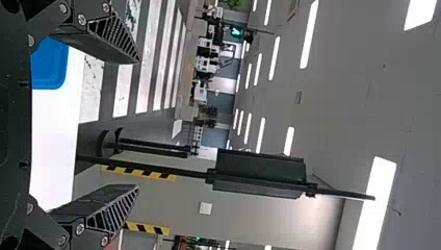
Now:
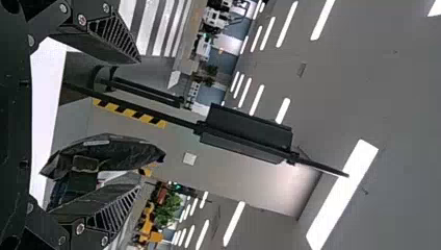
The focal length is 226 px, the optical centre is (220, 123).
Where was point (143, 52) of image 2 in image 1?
[144, 109]
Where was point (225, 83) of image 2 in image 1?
[227, 122]
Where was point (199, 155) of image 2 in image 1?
[214, 203]
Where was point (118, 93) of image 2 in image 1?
[124, 154]
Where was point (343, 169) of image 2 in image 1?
[367, 191]
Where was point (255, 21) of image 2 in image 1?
[244, 60]
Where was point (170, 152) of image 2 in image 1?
[184, 205]
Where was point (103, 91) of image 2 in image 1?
[111, 154]
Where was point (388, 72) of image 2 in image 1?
[383, 86]
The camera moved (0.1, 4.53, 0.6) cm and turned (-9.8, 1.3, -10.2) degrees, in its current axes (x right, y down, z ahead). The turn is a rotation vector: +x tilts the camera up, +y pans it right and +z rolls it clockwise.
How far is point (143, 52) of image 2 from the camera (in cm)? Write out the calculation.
Same point in image 1: (144, 109)
Lens distortion: small
With the camera's turn undone = (144, 109) rotated by (9.8, -1.3, 10.2) degrees = (143, 55)
Shift in y = 55 - 52 = 3 px, too small to triangulate
Depth: about 315.1 cm
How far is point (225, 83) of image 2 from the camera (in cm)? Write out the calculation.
Same point in image 1: (227, 122)
Lens distortion: small
With the camera's turn undone = (227, 122) rotated by (9.8, -1.3, 10.2) degrees = (225, 84)
Shift in y = 84 - 83 = 1 px, too small to triangulate
Depth: about 970.3 cm
